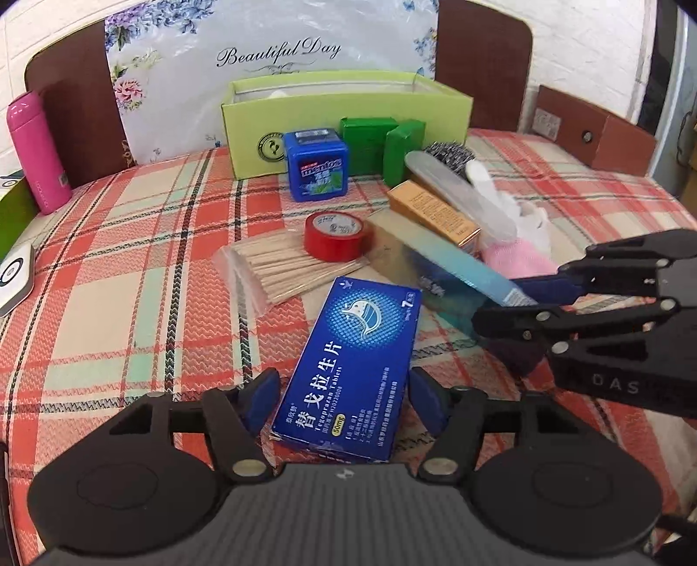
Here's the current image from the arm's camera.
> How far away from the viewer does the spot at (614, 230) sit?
30.7 centimeters
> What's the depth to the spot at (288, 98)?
26.9 centimeters
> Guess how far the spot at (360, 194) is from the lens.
30.8 centimeters
